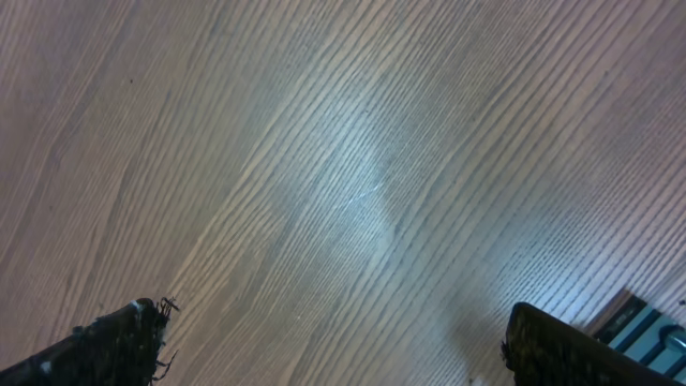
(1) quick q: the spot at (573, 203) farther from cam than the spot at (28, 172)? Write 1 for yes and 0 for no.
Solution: 0
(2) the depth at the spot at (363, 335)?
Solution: About 35.9 cm
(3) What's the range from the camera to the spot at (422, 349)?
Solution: About 34.8 cm
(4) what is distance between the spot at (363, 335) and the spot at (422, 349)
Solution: About 6.0 cm
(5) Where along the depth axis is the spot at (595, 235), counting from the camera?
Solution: About 30.6 cm
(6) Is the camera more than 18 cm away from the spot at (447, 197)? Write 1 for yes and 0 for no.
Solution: 1
